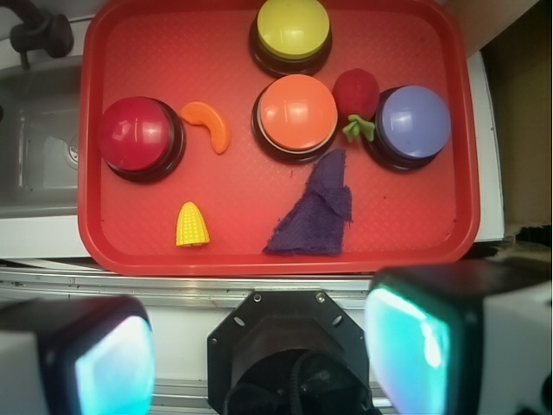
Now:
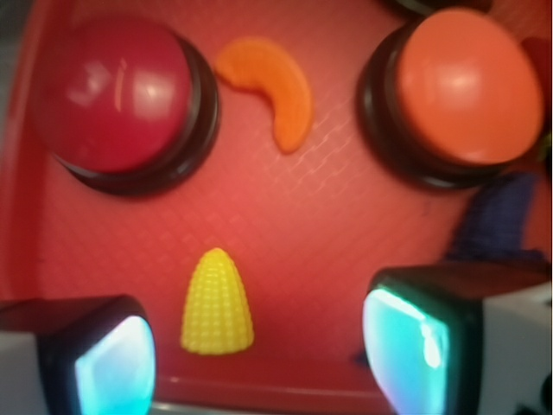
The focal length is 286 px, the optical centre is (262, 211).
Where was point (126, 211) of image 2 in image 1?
[143, 190]
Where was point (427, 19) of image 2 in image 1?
[272, 84]
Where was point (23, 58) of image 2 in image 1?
[82, 118]
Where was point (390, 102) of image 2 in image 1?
[259, 125]
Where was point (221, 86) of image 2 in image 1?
[185, 124]
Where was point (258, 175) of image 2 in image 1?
[206, 166]
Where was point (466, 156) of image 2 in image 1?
[293, 146]
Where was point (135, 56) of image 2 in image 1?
[143, 118]
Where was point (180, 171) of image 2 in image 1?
[168, 168]
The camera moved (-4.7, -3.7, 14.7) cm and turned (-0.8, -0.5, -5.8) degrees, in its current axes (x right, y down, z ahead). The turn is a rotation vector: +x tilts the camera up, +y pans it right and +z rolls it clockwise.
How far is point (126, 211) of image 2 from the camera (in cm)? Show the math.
In image 1: (143, 190)
Lens distortion: small
Corrected for the turn = (143, 190) rotated by (0.8, 0.5, 5.8) degrees = (149, 174)
Parallax in y = 174 - 211 = -37 px
Pixels from centre = 174 - 211 = -37 px
Depth = (focal length * move down - pixels from centre * move ahead) / parallax = (286 * (-3.7) - (-37) * 14.7) / (-37) = (-1058.2 - (-543.9)) / (-37) = -514.3 / (-37) = 13.9 cm
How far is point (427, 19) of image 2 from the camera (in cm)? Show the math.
In image 1: (272, 84)
Lens distortion: too large to triangulate
Depth ~ 11.4 cm
